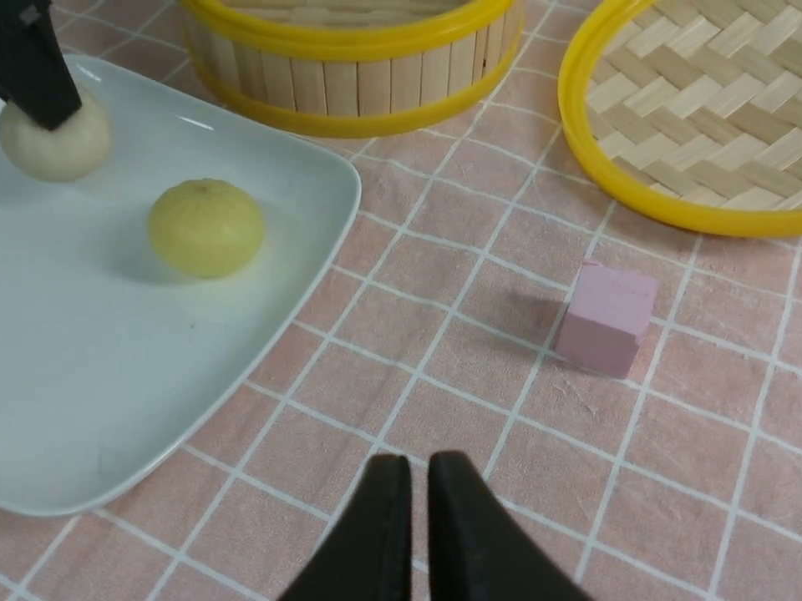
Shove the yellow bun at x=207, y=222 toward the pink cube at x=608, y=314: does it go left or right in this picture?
Right.
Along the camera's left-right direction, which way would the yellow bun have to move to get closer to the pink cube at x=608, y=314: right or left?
Right.
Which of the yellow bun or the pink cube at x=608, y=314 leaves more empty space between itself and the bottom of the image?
The yellow bun.
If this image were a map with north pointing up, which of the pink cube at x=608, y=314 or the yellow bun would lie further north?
The yellow bun.
